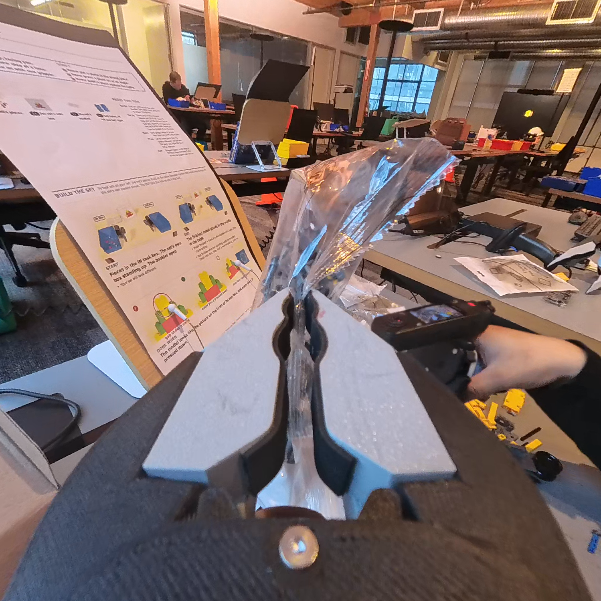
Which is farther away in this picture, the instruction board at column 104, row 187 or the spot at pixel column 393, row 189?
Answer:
The instruction board at column 104, row 187
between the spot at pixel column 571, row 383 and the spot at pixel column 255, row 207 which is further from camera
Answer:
The spot at pixel column 255, row 207
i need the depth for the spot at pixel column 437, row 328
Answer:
Approx. 12.4 inches
